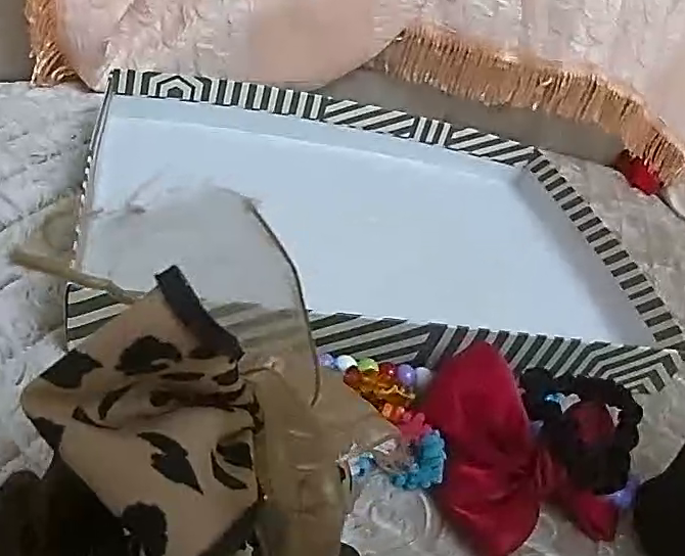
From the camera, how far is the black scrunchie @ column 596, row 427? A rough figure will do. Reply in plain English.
The depth is 26 centimetres.
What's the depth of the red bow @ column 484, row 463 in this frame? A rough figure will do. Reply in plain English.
Looks like 24 centimetres.
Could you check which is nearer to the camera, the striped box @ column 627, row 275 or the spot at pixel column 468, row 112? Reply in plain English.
The striped box @ column 627, row 275, it seems.
